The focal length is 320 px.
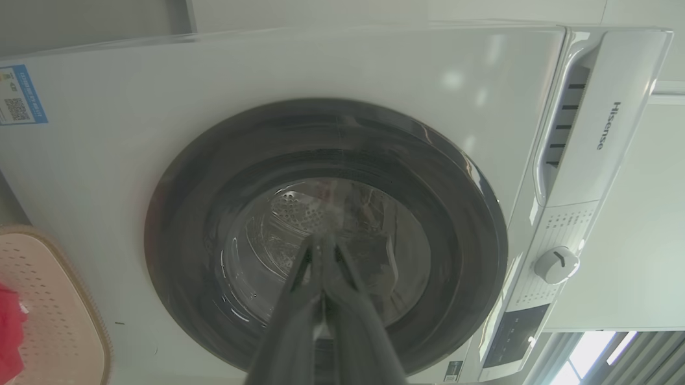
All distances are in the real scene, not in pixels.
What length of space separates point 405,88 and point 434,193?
116mm

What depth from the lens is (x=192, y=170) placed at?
0.34 meters

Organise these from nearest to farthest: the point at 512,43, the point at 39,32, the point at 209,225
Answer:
the point at 512,43 < the point at 209,225 < the point at 39,32

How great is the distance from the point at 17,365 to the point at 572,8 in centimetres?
131.5

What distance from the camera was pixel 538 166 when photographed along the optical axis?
1.270ft

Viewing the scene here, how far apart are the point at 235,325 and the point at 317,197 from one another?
221 mm

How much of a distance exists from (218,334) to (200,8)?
0.88m

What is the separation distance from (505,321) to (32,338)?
72.6 cm

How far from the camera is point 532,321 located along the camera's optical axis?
1.717 feet

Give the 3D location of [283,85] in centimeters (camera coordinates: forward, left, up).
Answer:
(32.7, 6.0, 10.7)

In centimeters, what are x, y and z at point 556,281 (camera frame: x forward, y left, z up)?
(45.4, -30.7, -12.8)

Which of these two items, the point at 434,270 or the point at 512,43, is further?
the point at 434,270

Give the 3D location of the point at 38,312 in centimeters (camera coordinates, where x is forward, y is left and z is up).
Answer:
(39.7, 42.4, -16.6)

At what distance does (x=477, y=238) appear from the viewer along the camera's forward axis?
1.232ft

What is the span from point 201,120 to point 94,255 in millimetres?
301

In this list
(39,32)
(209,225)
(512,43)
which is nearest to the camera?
(512,43)

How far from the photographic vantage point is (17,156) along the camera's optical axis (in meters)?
0.38

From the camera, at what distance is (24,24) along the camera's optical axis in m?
0.47

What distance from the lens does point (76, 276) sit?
0.38 m

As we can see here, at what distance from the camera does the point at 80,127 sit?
14.20 inches

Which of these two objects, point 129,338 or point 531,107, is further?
point 129,338

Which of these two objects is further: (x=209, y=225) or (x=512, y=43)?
(x=209, y=225)

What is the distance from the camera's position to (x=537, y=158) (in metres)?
0.38
